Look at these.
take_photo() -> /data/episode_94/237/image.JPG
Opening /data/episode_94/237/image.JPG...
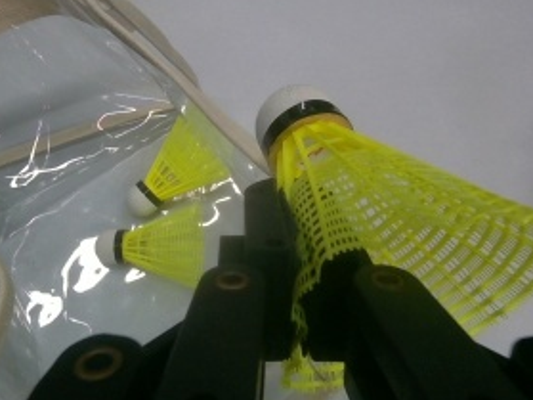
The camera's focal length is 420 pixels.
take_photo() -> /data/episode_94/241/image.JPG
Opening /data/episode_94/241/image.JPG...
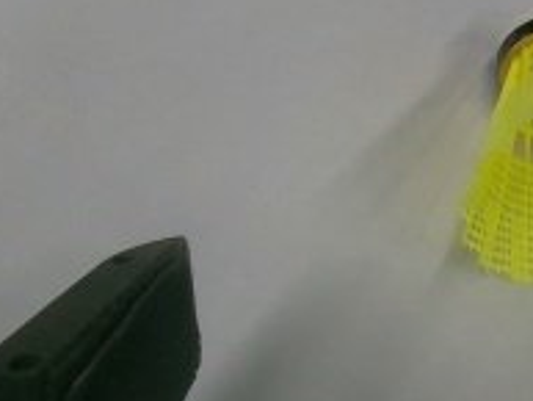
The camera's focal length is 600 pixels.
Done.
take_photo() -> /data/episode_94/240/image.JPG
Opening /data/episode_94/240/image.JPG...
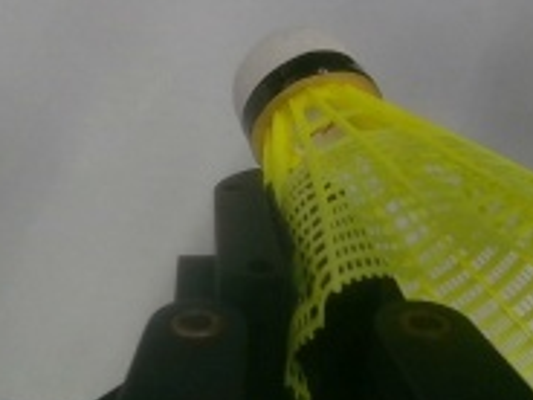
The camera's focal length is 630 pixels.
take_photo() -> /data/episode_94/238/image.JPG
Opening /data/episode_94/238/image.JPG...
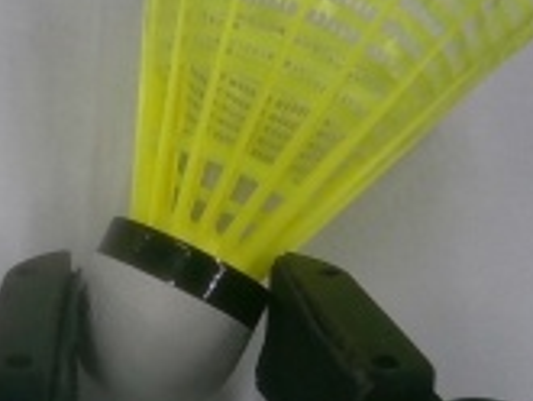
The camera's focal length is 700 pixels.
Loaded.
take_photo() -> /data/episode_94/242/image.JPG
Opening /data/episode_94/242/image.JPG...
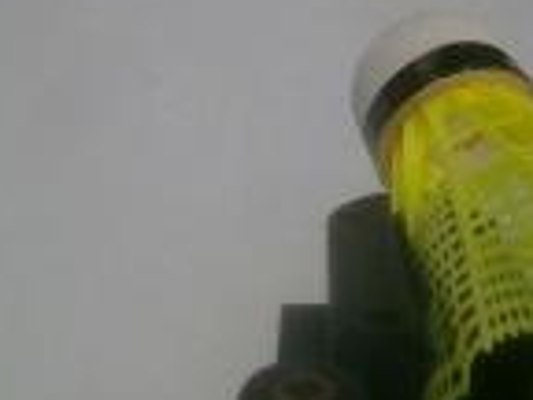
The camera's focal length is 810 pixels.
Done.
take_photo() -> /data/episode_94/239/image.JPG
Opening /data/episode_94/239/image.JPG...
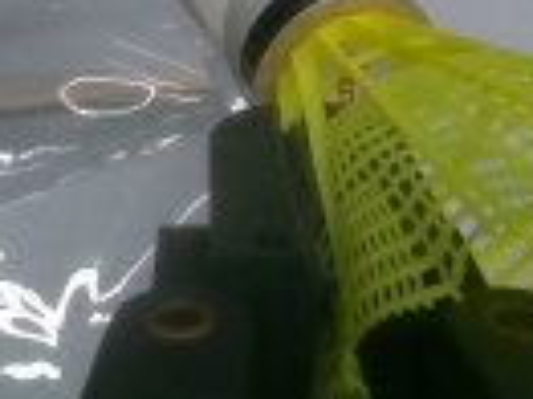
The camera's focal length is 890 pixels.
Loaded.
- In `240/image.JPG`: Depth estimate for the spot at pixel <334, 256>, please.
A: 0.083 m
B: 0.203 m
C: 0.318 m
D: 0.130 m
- A
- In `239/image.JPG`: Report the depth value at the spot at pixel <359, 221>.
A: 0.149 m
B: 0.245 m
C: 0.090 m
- C
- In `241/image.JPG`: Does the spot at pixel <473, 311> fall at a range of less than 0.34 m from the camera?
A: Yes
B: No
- A
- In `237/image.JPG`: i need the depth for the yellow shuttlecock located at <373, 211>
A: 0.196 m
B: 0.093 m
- B
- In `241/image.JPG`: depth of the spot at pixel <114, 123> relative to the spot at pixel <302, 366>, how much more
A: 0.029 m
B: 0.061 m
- A
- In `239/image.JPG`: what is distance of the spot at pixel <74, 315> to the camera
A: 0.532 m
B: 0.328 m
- B
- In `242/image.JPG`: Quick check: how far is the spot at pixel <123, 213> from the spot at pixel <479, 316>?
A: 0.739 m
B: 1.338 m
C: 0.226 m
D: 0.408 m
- C
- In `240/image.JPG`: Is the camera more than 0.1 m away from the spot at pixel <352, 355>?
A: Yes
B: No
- B
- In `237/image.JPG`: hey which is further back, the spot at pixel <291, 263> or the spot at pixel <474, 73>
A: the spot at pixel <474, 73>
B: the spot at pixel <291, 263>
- A
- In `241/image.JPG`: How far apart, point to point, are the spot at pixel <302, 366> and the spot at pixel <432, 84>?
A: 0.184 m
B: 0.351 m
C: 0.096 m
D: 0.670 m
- C
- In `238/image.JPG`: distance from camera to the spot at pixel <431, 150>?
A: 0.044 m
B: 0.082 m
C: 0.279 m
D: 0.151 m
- D
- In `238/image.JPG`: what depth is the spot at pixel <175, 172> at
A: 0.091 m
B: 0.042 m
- A
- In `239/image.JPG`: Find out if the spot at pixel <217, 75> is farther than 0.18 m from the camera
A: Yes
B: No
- A
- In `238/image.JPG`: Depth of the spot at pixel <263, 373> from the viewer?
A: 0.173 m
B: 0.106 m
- B
